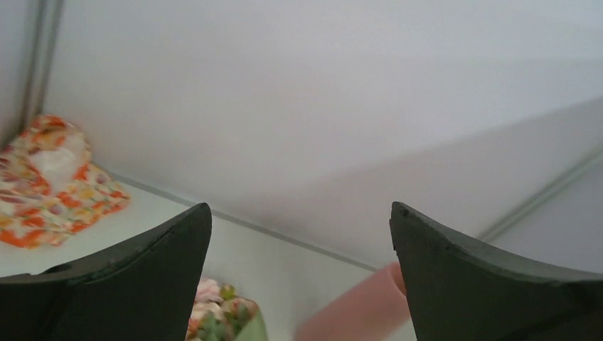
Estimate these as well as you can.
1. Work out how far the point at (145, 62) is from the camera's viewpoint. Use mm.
558 mm.
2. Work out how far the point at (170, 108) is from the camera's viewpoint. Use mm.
616 mm.
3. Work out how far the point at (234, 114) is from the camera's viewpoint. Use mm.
639 mm.
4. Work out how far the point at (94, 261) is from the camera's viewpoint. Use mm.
78 mm.
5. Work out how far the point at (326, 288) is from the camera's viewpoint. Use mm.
811 mm.
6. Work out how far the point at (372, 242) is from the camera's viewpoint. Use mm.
944 mm.
